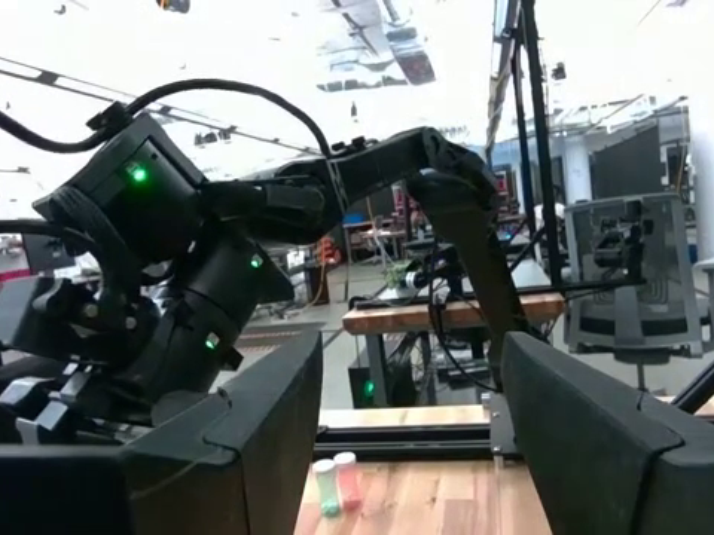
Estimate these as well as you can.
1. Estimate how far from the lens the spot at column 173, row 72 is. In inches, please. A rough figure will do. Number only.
179
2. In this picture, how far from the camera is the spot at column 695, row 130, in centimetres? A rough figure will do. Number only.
405
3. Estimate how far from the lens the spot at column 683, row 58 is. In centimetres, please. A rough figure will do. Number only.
404
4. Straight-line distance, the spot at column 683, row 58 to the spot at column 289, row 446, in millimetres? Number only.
5223
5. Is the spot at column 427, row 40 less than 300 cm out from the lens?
No.
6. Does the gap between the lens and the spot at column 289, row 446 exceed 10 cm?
No.
